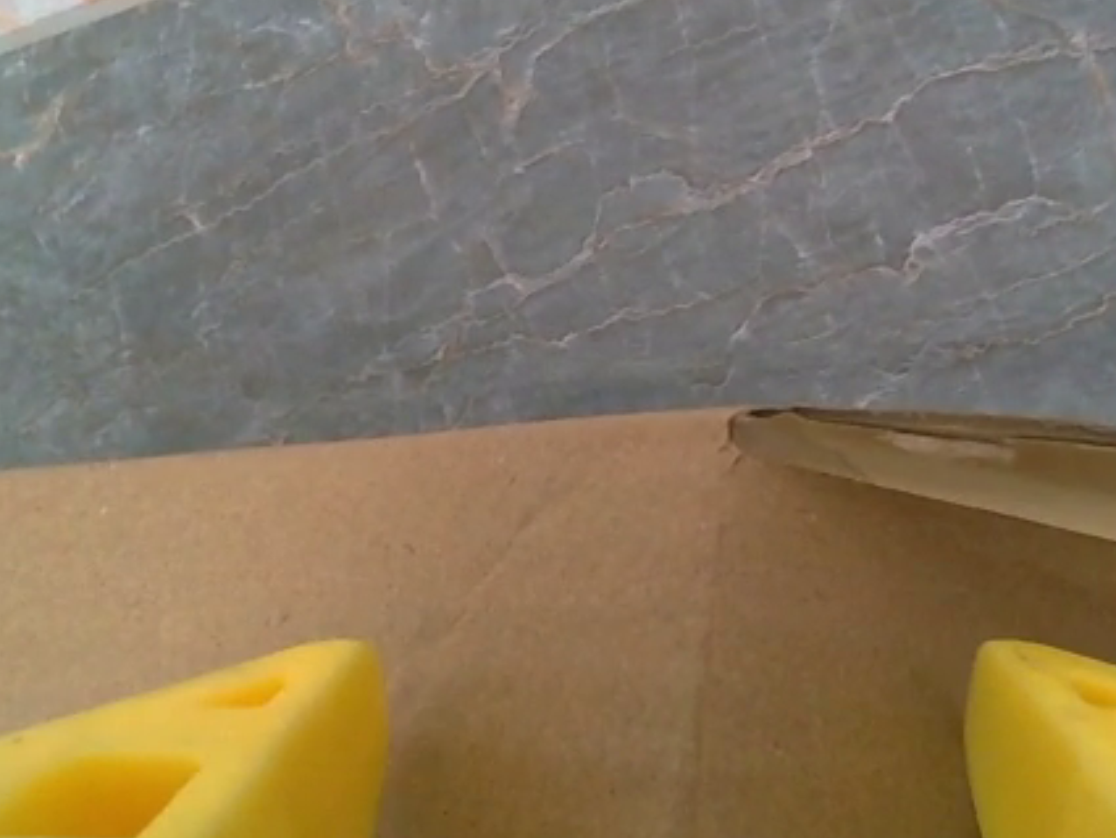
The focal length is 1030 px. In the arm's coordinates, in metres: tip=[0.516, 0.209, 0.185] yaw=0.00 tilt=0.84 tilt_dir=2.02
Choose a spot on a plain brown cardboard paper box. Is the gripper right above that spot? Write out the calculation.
Plain brown cardboard paper box: pixel (676, 652)
Where the gripper would land: (676, 687)
Gap right in the image ~ -0.001 m
Gap up in the image ~ 0.003 m
Image right, in the arm's axes = (cos(yaw), sin(yaw)) = (cos(0.00), sin(0.00)) = (1.000, 0.000)
Image up, in the arm's axes = (-sin(yaw), cos(yaw)) = (0.000, 1.000)
Move = gap right * image right + gap up * image up = -0.001 * (1.000, 0.000) + 0.003 * (0.000, 1.000) = (-0.001, 0.003) m
Goal = tip + move = (0.516, 0.209) + (-0.001, 0.003) = (0.515, 0.212) m
Length of the move = sqrt((-0.001)**2 + 0.003**2) = 0.003 m
Lined up (within 0.02 m)? 0.003 < 0.02, so yes
